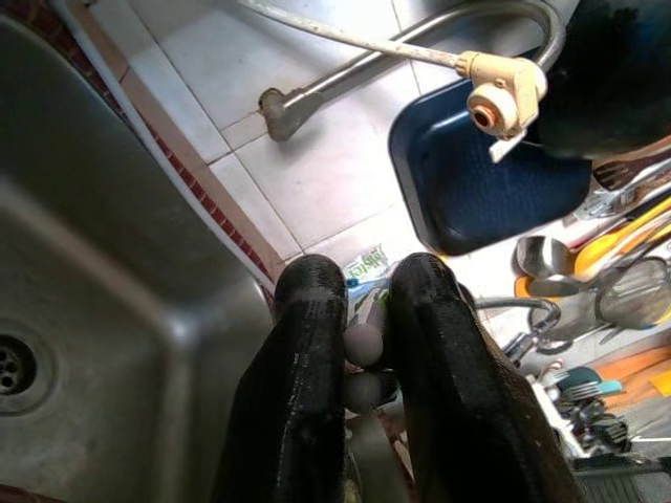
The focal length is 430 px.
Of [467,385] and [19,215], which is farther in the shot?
[19,215]

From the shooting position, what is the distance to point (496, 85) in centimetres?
31.6

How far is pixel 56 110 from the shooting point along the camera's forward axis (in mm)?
341

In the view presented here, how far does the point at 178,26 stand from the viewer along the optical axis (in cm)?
40.4

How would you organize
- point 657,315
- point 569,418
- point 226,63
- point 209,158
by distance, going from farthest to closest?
1. point 657,315
2. point 569,418
3. point 209,158
4. point 226,63

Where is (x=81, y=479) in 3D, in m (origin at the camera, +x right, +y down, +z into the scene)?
(-0.217, 0.194, 0.353)

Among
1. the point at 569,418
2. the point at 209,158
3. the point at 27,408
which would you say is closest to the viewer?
the point at 27,408

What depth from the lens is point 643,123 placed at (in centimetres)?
40.3

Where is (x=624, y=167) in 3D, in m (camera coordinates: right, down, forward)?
(0.400, -0.117, 0.575)

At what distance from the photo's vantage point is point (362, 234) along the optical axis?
0.63m

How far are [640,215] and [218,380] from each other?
2.283 ft

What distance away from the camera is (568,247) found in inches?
27.15

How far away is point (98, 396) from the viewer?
0.40 m

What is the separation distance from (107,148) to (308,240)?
30.4 cm

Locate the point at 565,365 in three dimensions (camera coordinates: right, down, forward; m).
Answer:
(0.529, 0.264, 0.959)

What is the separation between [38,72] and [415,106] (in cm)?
38.0

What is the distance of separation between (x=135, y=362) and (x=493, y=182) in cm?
49.2

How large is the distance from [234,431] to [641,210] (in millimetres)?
805

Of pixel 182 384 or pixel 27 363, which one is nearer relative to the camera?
pixel 27 363

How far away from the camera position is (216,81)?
44.4 centimetres

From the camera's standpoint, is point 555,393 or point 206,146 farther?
point 555,393

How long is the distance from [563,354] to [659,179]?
1.477ft

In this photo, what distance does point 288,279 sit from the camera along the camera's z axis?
94mm
